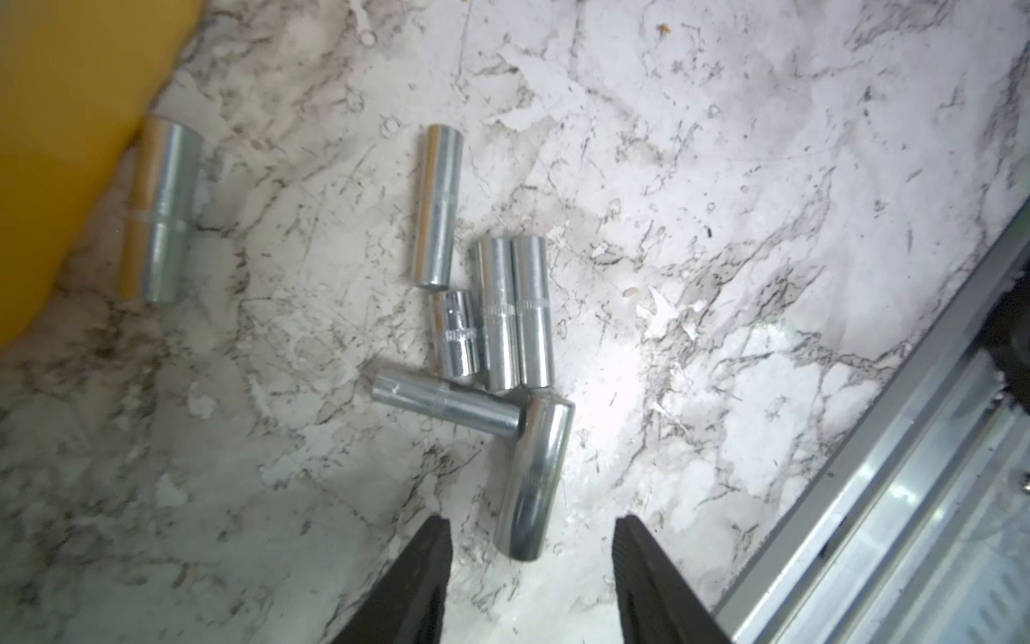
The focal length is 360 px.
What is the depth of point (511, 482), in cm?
11.4
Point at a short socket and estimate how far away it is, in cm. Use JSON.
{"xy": [457, 335], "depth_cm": 10.9}
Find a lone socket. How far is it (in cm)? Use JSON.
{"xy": [159, 209], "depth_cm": 9.3}
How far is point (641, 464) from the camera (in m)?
0.13
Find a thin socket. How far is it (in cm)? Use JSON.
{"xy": [446, 408], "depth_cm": 11.0}
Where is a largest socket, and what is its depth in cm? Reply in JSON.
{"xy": [535, 474], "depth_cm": 11.1}
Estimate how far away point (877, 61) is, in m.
0.16
